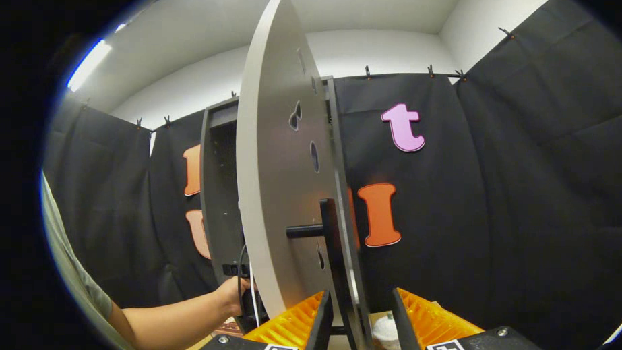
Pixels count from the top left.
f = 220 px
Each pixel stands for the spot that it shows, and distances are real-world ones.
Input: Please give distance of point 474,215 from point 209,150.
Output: about 768 millimetres
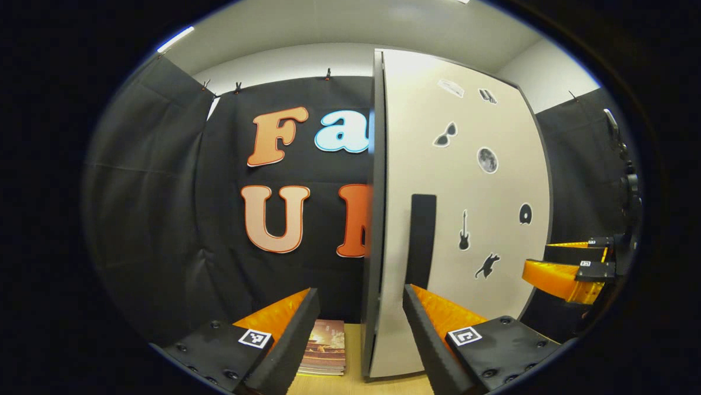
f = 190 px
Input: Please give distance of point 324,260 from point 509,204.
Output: about 639 millimetres
